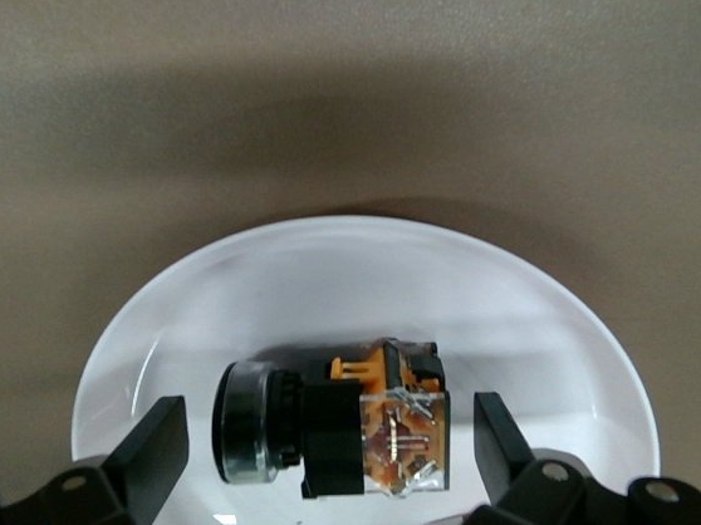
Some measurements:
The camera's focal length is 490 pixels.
Q: distance gripper fingertips→the orange switch at (x=336, y=431)? (Unit: cm)
A: 2.8 centimeters
